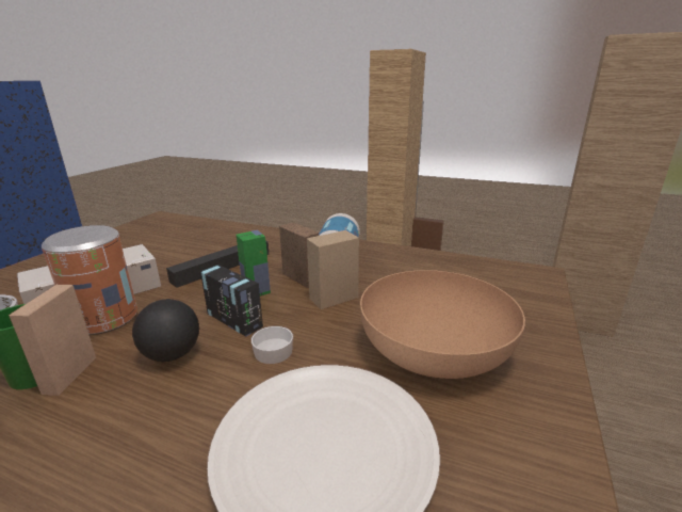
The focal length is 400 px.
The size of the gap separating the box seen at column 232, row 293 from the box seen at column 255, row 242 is 3.1 centimetres.
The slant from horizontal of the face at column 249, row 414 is 20°.
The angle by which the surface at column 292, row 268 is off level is 90°.
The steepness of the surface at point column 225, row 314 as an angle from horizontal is 90°.
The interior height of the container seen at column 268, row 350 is 1.5 centimetres.
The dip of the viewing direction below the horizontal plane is 24°.
